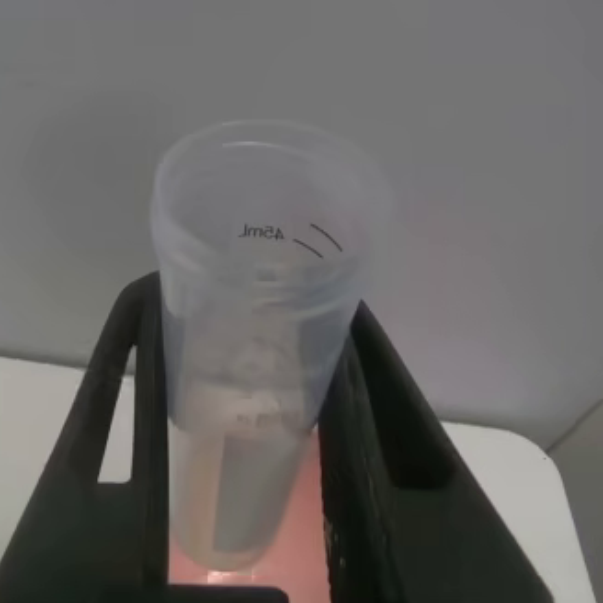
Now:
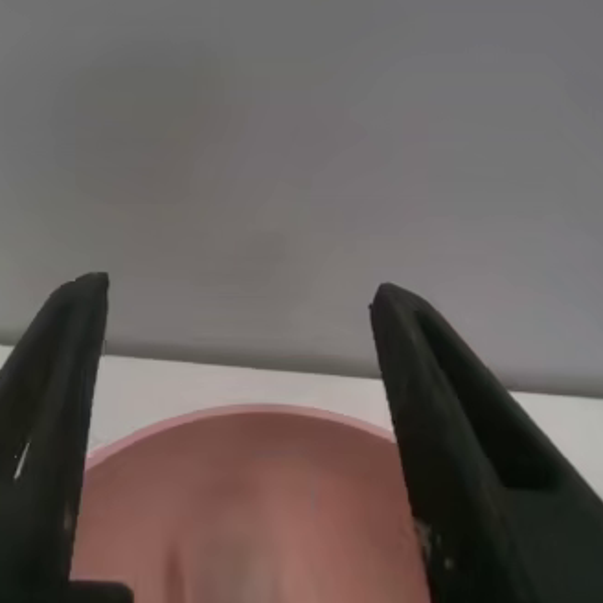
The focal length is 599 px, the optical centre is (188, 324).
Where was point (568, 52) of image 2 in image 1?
[460, 221]
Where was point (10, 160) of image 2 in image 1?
[117, 247]
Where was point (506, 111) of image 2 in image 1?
[427, 247]
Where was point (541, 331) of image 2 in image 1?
[453, 380]
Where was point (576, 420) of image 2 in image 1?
[477, 443]
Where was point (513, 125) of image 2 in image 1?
[431, 255]
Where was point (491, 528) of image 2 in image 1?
on the gripper
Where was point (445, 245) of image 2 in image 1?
[391, 320]
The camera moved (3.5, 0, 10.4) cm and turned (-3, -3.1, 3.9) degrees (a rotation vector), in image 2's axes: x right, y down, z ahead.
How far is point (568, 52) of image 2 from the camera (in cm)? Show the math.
Same point in image 1: (460, 221)
Lens distortion: small
Corrected for the turn = (460, 221) rotated by (3, 3.1, -3.9) degrees = (494, 165)
Shift in y = 165 - 52 = 113 px
Pixels from centre = 165 - 324 = -159 px
Depth = (focal length × move down - pixels from centre × move ahead) / shift = (599 × 0 - (-159) × 10.4) / 113 = (0 - (-1653.6)) / 113 = 1653.6 / 113 = 14.6 cm
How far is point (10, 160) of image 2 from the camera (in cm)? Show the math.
Same point in image 1: (117, 247)
Lens distortion: small
Corrected for the turn = (117, 247) rotated by (3, 3.1, -3.9) degrees = (143, 219)
Shift in x = 143 - 10 = 133 px
Pixels from centre = 143 - 188 = -45 px
Depth = (focal length × move right - pixels from centre × move ahead) / shift = (599 × 3.5 - (-45) × 10.4) / 133 = (2096.5 - (-468)) / 133 = 2564.5 / 133 = 19.3 cm
